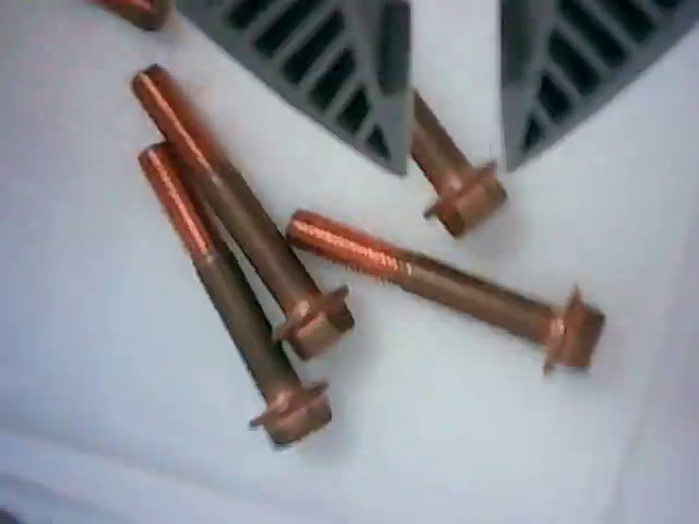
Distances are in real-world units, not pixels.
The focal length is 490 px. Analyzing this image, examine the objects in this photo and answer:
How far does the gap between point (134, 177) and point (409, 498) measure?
19.7cm

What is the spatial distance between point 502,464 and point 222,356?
0.456 ft

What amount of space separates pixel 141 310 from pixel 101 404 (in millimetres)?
44

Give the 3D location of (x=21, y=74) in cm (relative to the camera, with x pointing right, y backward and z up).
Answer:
(-16.2, -24.3, 9.2)

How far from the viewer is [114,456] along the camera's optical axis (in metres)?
0.22

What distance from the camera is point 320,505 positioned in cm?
22.0

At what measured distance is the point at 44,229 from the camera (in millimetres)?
232

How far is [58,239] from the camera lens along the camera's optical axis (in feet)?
0.76

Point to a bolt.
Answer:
[453,179]

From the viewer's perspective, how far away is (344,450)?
0.23 m

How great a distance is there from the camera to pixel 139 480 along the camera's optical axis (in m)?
0.22

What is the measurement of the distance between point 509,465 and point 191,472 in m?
0.14

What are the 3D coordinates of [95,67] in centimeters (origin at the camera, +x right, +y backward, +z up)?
(-12.6, -24.5, 9.6)

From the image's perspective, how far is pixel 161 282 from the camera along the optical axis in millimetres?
232

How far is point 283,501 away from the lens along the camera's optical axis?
220 mm
